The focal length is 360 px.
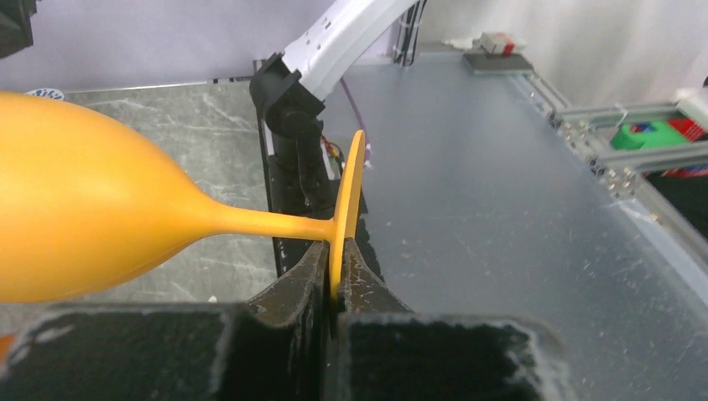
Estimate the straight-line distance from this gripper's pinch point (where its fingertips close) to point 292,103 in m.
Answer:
0.297

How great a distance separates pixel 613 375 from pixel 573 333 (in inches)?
1.99

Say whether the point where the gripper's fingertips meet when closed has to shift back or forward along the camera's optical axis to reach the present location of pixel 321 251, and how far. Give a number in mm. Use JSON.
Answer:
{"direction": "back", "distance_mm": 25}

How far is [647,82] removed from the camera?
4.333 feet

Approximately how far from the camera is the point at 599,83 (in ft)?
4.092

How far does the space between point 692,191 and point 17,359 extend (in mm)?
846

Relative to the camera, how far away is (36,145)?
0.112 m

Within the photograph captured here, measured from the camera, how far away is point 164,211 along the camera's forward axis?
0.409ft

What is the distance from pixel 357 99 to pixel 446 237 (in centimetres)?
31.2

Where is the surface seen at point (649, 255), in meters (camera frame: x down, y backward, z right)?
(0.070, -0.478, 0.397)

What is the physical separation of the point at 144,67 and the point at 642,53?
149.0 centimetres

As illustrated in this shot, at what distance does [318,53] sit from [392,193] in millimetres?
211

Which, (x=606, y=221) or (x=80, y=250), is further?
(x=606, y=221)

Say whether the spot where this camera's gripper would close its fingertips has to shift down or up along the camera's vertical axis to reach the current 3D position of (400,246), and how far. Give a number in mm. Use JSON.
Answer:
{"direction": "down", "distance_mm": 38}

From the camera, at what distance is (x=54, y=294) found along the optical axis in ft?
0.407

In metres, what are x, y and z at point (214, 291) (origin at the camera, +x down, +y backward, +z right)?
(0.100, -0.402, -0.154)

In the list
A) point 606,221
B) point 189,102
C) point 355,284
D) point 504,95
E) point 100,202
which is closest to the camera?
point 355,284

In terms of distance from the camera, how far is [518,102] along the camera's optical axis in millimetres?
685

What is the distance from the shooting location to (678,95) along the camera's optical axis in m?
0.683

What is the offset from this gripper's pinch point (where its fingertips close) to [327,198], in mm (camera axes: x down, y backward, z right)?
(-23, -334, -28)

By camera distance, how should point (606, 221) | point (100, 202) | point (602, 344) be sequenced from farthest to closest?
1. point (606, 221)
2. point (602, 344)
3. point (100, 202)

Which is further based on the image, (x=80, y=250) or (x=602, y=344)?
(x=602, y=344)

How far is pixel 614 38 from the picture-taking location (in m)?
1.117

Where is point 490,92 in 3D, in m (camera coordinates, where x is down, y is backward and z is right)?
(-0.215, -0.699, 0.268)

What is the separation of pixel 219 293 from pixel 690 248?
619 mm

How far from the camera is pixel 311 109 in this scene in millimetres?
424

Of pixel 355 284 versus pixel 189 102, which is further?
pixel 189 102
